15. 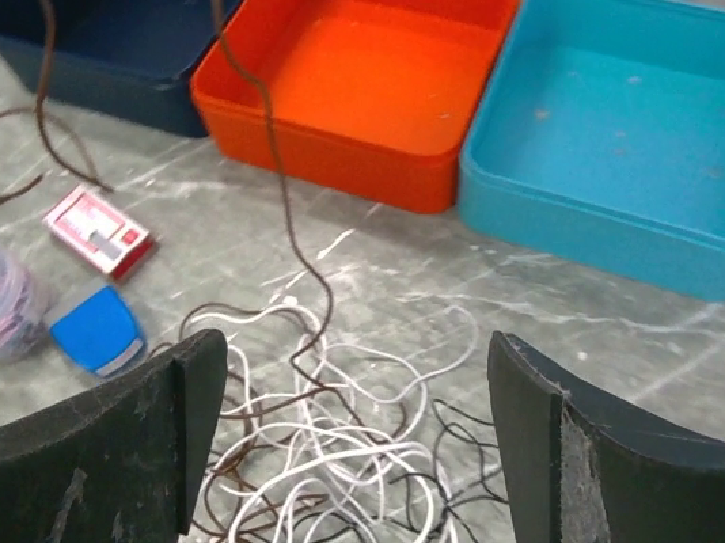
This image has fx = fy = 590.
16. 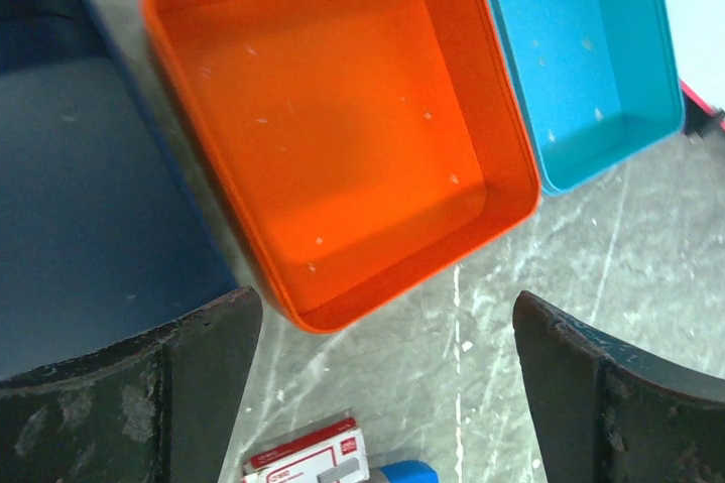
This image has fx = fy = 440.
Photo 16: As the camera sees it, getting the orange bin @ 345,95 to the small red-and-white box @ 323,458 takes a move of 0.013 meters to the left, 0.229 meters down and 0.012 meters back.
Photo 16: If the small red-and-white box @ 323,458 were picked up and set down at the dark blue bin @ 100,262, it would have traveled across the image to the left.
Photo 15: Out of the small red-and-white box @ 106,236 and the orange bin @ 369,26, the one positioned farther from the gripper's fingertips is the orange bin.
